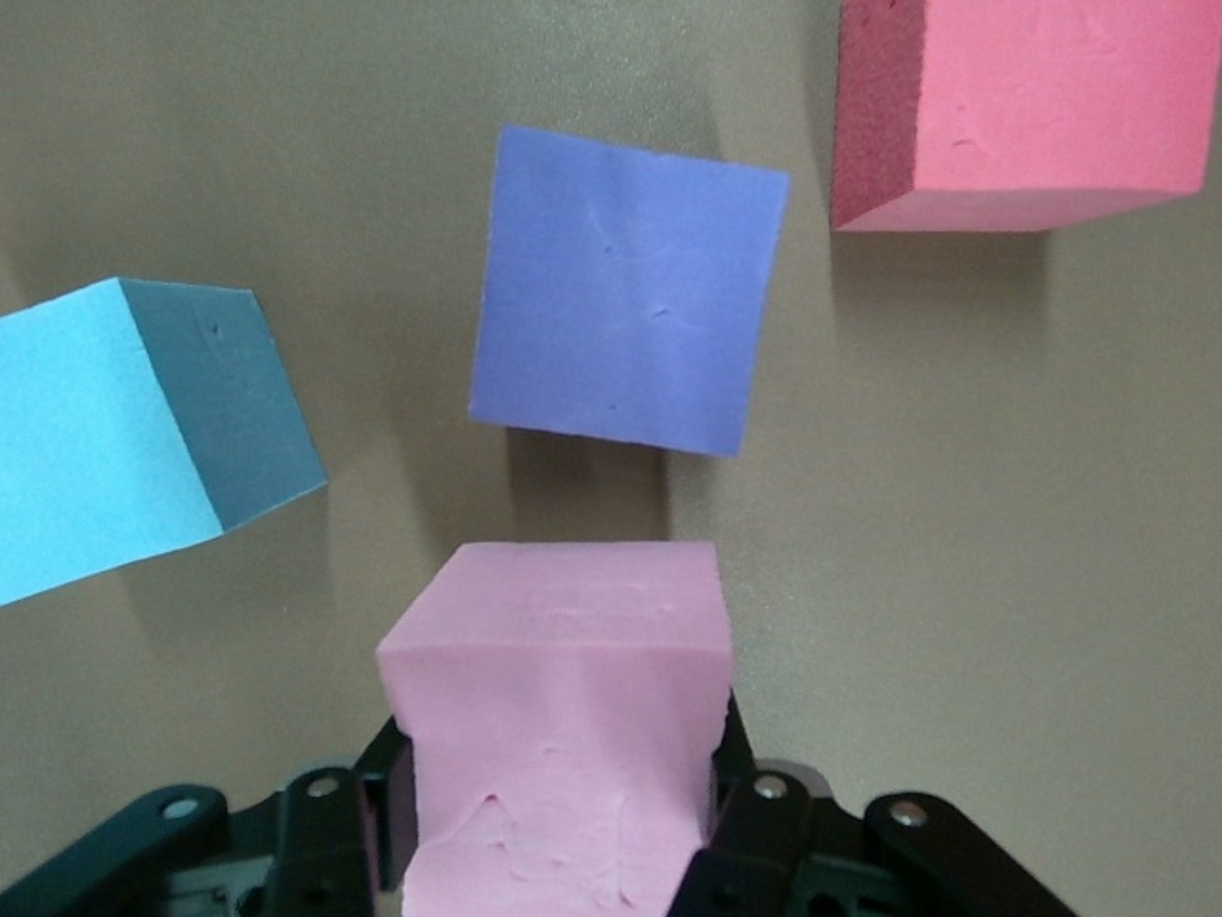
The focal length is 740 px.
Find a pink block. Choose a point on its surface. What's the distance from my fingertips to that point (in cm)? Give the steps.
Where the fingertips would meet: at (570, 746), depth: about 16.4 cm
Pink block: at (558, 673), depth: about 12.3 cm
Ahead = object depth - fingertip depth = 12.3 - 16.4 = -4.1 cm
Right of the fingertips: about 0.1 cm
Down from the fingertips: about -2.8 cm
Total distance = sqrt(ahead^2 + right^2 + down^2) = sqrt((-4.1)^2 + 0.1^2 + (-2.8)^2) = 5.0 cm
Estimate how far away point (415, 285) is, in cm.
21.2
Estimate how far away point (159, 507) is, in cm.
16.1
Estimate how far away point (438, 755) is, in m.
0.129
